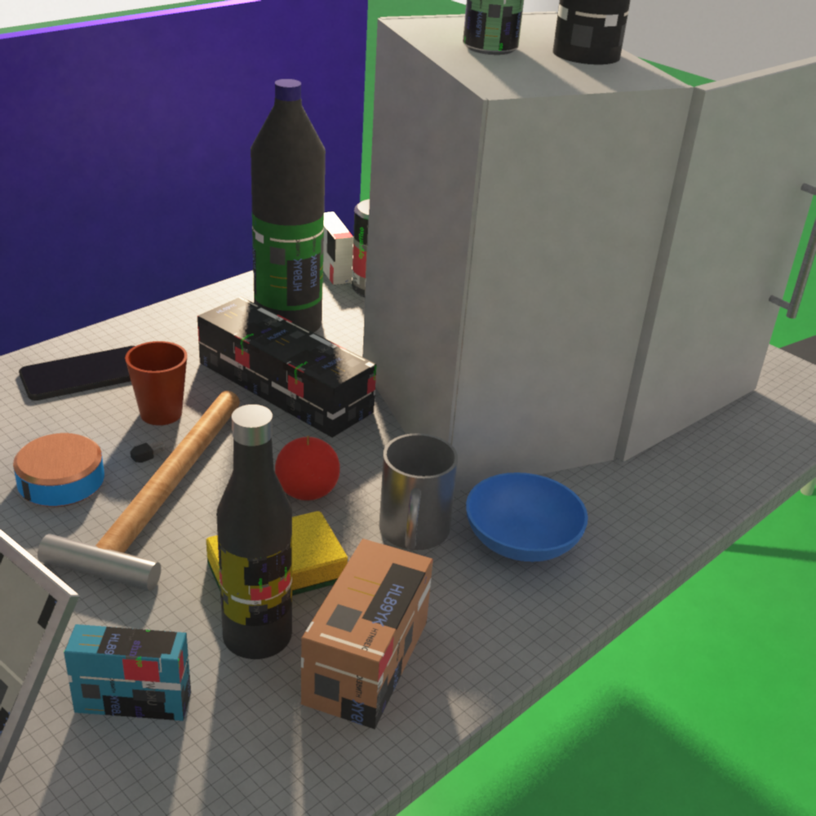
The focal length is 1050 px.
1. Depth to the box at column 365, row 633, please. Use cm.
82.0 centimetres
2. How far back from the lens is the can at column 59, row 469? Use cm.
103.2 centimetres
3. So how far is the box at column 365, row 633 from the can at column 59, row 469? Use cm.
39.3 centimetres
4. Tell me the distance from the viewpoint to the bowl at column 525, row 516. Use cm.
106.7 centimetres
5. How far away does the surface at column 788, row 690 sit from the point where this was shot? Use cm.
200.6 centimetres
